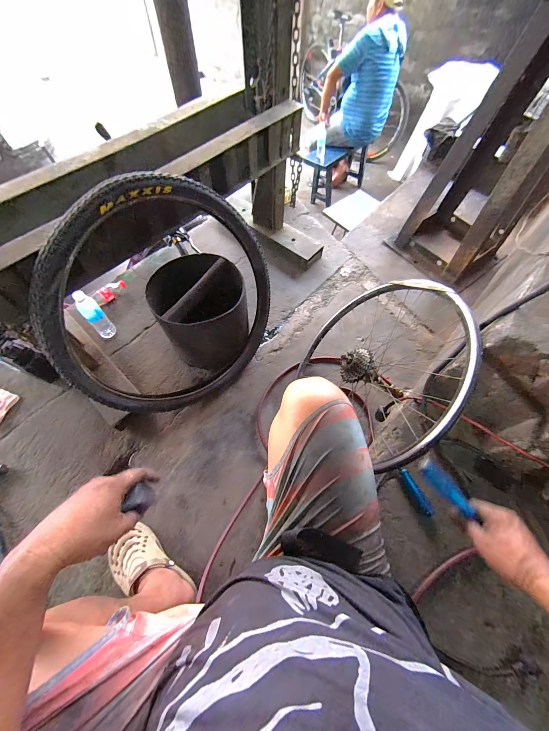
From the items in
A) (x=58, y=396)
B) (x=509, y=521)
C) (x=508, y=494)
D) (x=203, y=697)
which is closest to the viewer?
(x=203, y=697)

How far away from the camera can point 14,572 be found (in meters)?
0.290

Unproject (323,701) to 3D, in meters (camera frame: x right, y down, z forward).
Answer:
(0.034, 0.234, 0.194)

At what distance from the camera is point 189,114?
0.854 m

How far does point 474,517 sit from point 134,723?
540mm

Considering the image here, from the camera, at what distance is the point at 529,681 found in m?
0.513

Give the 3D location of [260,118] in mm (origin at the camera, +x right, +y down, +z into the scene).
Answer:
(-43, -748, 841)

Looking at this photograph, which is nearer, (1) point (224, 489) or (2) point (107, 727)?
(2) point (107, 727)

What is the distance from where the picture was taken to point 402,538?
0.620 metres

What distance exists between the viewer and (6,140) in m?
1.655

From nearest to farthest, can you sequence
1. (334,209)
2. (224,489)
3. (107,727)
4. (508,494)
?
(107,727)
(508,494)
(224,489)
(334,209)

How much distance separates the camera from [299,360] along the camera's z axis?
1.042m

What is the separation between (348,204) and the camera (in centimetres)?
194.0

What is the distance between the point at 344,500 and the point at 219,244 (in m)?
1.341

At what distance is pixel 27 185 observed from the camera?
664 mm

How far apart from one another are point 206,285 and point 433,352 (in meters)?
0.898

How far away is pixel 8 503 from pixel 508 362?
137.5cm

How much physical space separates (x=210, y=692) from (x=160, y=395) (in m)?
0.834

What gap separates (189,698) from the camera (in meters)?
0.257

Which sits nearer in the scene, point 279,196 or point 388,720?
point 388,720

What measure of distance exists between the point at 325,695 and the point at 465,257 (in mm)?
1376

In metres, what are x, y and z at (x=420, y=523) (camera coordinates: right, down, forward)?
(0.325, 0.354, 0.622)

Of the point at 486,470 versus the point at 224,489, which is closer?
the point at 486,470
